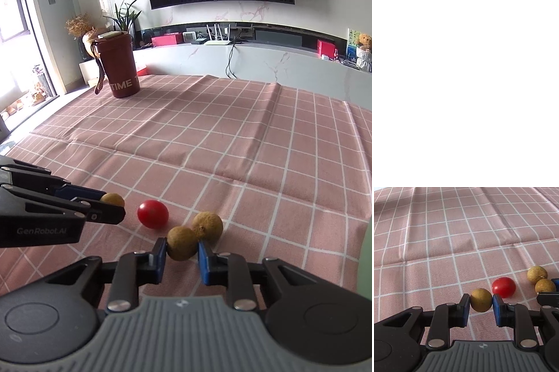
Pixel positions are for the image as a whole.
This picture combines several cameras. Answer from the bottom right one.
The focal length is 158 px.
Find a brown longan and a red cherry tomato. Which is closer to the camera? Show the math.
Brown longan: pixel (481, 300), depth ≈ 13.5 cm
Red cherry tomato: pixel (504, 287), depth ≈ 18.4 cm
Depths: 13.5 < 18.4
Answer: brown longan
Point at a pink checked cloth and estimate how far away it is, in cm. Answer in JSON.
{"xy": [461, 225], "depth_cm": 28.3}
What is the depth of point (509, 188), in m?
0.410
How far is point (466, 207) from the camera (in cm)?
32.4
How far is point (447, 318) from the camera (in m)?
0.082
